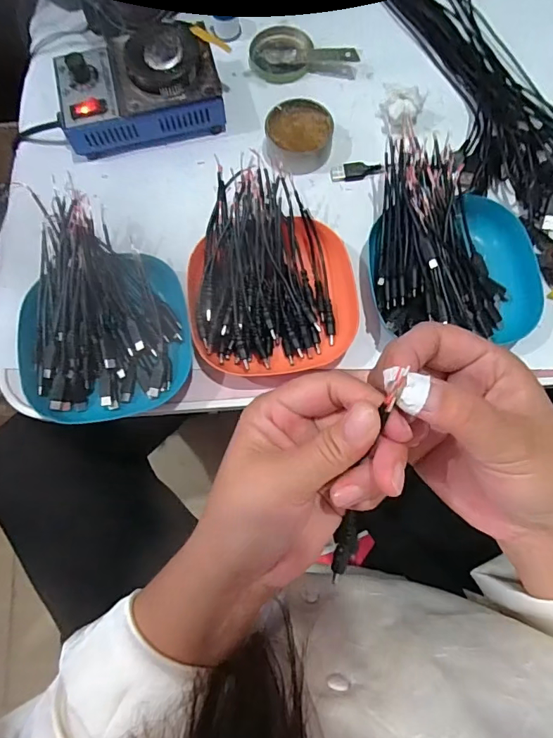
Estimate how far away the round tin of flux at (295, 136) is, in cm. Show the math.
Edges: (299, 98), (299, 175)
Actual size ≈ 7.4 cm
Size in the image = 175 - 98 = 77 px
Focal length ≈ 460 px
Depth = focal length × actual size / size in the image = 460 × 7.4 / 77 = 44.2 cm
